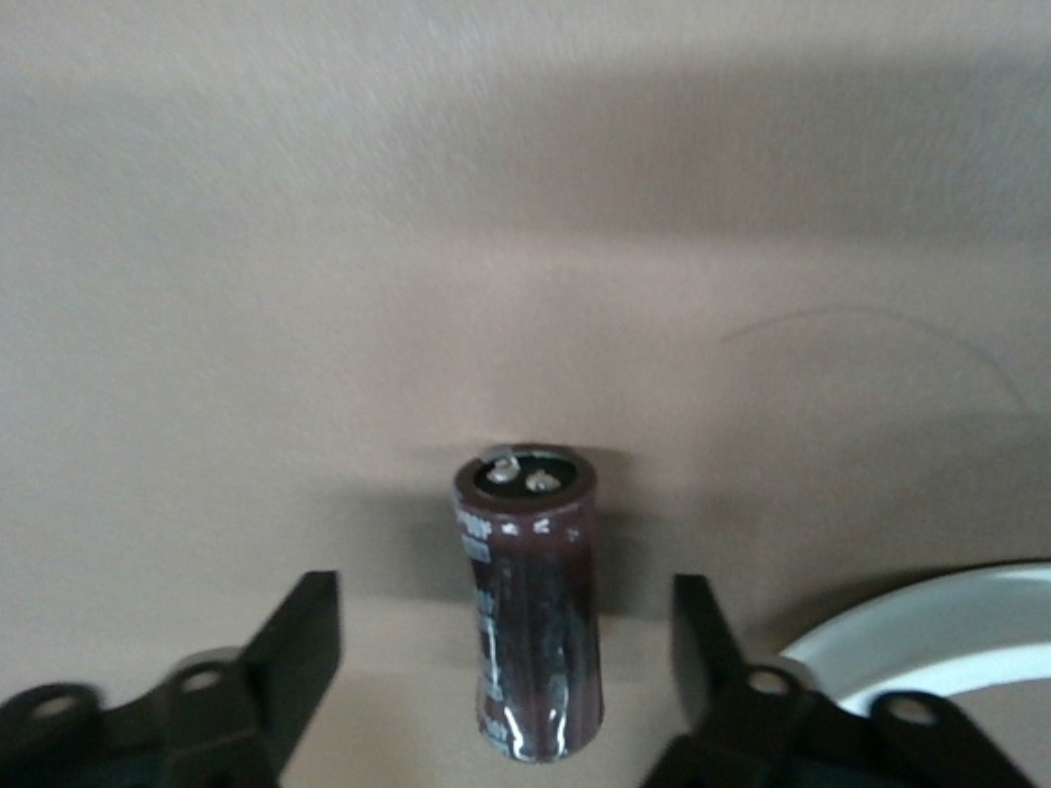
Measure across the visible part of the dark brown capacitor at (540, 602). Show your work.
True size ≈ 2.5 cm
Endpoints: (476, 605), (595, 600)
Size in pixels = √((595 - 476)² + (605 - 600)²) = 119 px
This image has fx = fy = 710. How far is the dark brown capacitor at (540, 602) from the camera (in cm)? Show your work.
Distance from the camera = focal length · true size / size in pixels = 710 · 2.5 / 119 = 14.9 cm
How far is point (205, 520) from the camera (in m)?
0.178
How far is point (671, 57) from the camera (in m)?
0.130
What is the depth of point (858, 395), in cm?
14.5
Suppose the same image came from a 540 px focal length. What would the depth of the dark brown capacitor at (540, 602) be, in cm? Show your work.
Distance from the camera = focal length · true size / size in pixels = 540 · 2.5 / 119 = 11.3 cm
